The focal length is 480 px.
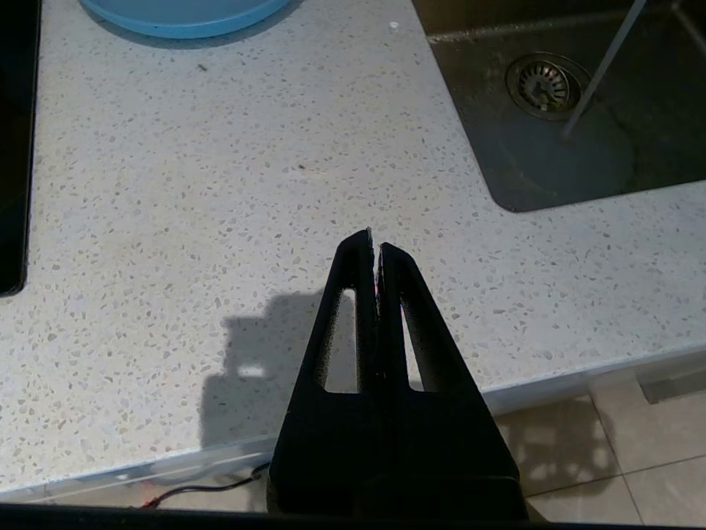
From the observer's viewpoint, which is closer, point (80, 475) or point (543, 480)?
point (80, 475)

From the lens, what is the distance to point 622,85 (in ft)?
2.217

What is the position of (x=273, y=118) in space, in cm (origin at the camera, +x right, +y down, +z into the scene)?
(-5.5, -10.1, 33.1)

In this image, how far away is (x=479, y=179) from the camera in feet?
1.053

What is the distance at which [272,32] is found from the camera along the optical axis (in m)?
0.366

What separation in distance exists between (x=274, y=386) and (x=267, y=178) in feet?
0.437

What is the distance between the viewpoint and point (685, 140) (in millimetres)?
643

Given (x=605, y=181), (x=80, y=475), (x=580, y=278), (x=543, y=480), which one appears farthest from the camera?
(x=543, y=480)

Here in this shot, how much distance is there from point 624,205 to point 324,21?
25.5 cm

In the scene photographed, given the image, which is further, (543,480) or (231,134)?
(543,480)

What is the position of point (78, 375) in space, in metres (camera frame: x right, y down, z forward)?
(-0.149, 0.060, 0.250)

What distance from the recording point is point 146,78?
33.7 cm

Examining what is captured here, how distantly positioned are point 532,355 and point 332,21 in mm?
287

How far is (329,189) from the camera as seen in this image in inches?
12.17

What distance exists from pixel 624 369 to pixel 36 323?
336mm

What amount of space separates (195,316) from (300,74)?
194 mm

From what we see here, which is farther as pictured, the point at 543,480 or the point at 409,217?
the point at 543,480

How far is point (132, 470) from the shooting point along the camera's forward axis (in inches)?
9.41

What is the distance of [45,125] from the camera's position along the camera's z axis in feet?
1.032

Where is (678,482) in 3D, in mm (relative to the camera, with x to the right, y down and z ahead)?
(707, 474, 1077)

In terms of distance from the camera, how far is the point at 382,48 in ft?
1.211

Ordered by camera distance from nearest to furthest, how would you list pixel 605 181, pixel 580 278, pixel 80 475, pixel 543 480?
pixel 80 475 → pixel 580 278 → pixel 605 181 → pixel 543 480

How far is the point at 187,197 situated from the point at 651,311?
11.33 inches
